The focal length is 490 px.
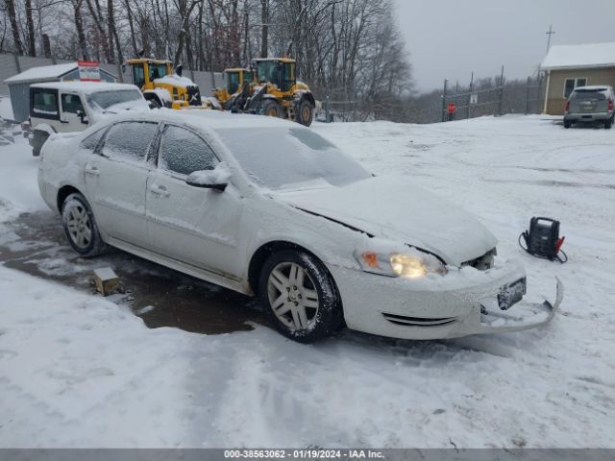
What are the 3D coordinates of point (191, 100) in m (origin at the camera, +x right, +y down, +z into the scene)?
(-4.25, -4.78, 18.02)

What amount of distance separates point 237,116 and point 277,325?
7.00 feet

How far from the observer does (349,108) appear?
34.2 m

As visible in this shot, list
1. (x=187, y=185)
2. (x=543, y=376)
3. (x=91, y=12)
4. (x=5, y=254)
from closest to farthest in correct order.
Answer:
(x=543, y=376)
(x=187, y=185)
(x=5, y=254)
(x=91, y=12)

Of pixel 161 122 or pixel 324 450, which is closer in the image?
pixel 324 450

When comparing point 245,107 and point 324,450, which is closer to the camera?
point 324,450

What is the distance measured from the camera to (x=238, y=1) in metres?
41.0

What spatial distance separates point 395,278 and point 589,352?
1511 millimetres

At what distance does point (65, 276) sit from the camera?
4629mm

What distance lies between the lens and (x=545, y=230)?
5180 mm

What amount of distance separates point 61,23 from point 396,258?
4260 cm

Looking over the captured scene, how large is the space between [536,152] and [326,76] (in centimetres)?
3878

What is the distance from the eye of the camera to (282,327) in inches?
138

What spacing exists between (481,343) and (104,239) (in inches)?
142

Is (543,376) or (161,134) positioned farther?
(161,134)

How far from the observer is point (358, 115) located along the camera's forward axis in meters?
36.6

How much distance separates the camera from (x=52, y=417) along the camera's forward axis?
2613mm

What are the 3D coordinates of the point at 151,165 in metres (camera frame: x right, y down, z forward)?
(-1.37, -0.57, 4.29)

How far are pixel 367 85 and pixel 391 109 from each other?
1097 centimetres

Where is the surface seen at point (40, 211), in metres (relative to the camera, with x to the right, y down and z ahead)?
(-3.73, -0.26, 6.87)

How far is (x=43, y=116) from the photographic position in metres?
11.8

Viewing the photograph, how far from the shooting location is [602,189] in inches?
357

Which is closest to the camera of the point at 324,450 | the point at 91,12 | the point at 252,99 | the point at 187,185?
the point at 324,450
